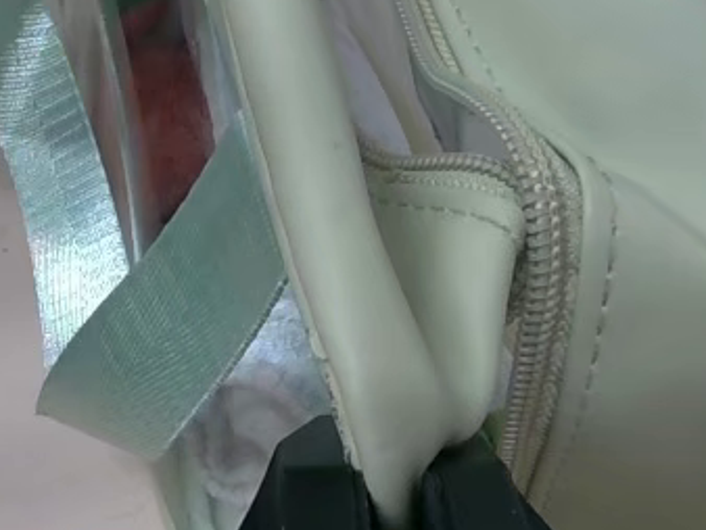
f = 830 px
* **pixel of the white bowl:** not in frame
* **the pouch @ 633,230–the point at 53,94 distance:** 5.6 inches
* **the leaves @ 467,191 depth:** not visible
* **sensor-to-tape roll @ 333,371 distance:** no tape roll in view
